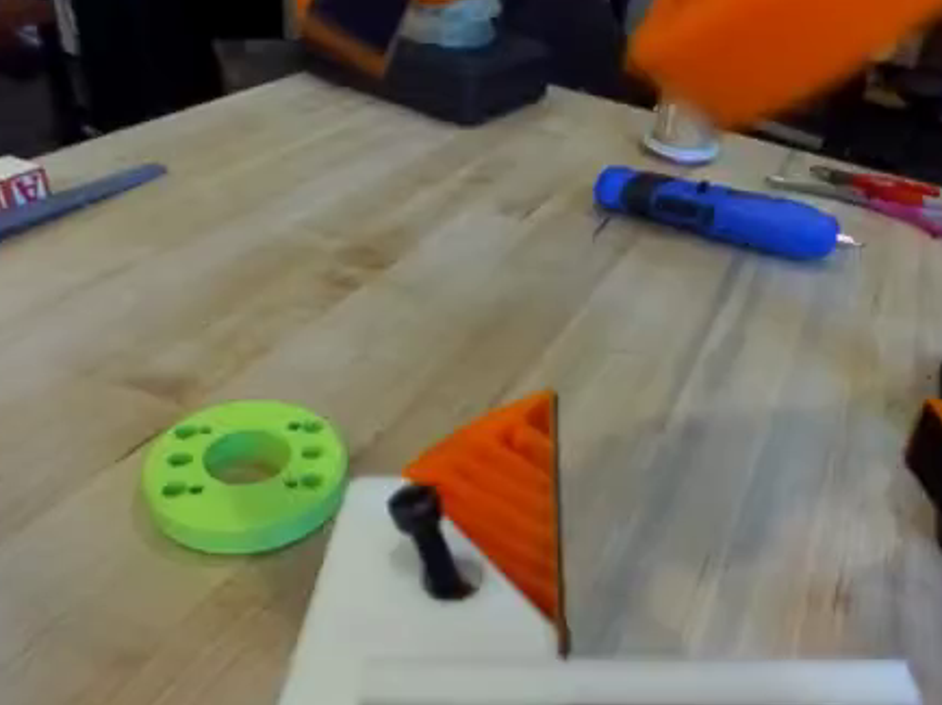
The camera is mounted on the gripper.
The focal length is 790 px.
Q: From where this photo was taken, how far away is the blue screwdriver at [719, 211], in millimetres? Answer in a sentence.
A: The blue screwdriver at [719, 211] sits 649 mm from the camera.
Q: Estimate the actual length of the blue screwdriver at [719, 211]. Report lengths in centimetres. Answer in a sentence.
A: The length of the blue screwdriver at [719, 211] is about 20.8 cm.
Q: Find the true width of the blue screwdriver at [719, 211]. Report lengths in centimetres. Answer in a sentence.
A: Edge to edge, the blue screwdriver at [719, 211] spans 4.6 cm.
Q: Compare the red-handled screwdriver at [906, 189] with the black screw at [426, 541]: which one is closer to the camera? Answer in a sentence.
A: Between the black screw at [426, 541] and the red-handled screwdriver at [906, 189], the nearer to the camera turns out to be the black screw.
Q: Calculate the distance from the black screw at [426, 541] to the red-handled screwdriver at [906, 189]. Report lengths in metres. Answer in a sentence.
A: distance from the black screw at [426, 541] to the red-handled screwdriver at [906, 189] is roughly 0.788 m
